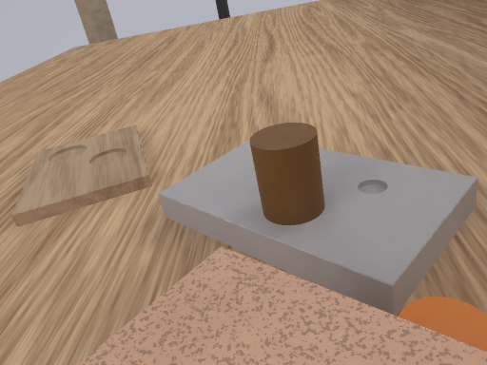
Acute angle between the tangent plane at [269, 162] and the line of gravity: 0°
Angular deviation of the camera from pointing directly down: 62°
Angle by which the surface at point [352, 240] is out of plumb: 90°
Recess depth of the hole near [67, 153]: 4 mm
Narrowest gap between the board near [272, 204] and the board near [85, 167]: 50 mm
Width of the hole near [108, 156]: 35 mm
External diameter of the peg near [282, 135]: 36 mm
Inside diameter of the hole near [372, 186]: 17 mm
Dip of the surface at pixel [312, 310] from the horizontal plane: 0°
